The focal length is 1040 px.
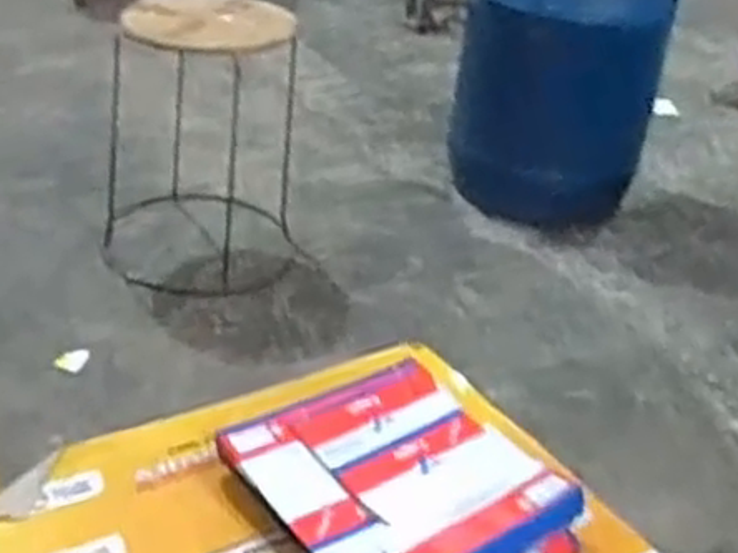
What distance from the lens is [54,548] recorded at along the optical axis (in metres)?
1.261

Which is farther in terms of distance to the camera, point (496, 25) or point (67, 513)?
point (496, 25)

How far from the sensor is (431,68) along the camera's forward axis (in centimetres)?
278.1

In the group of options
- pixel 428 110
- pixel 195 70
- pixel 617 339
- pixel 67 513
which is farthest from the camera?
pixel 428 110

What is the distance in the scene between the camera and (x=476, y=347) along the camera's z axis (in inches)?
67.45

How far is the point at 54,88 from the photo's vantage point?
2.280 meters

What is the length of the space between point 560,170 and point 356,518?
3.055 feet

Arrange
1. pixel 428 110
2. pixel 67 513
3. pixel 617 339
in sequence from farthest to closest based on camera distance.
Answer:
pixel 428 110, pixel 617 339, pixel 67 513

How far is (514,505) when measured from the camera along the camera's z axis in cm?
134.6

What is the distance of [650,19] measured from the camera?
1.929 meters

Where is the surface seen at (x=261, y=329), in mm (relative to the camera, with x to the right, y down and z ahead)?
(-182, 83, 1703)

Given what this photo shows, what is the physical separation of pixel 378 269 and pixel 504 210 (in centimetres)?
34.3

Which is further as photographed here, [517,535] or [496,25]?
[496,25]

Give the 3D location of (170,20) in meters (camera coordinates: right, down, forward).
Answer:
(-0.325, -0.414, 1.627)

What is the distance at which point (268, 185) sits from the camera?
204.9cm

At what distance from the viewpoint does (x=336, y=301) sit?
177.1 cm

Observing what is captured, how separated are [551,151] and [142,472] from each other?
1013mm

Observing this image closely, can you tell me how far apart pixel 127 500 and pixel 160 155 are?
39.29 inches

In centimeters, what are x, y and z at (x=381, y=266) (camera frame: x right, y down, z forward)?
(1.2, -2.3, 192.2)

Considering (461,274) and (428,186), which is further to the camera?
(428,186)

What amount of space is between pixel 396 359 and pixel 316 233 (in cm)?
42.0

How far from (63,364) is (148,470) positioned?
0.269 meters

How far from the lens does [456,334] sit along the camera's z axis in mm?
1737
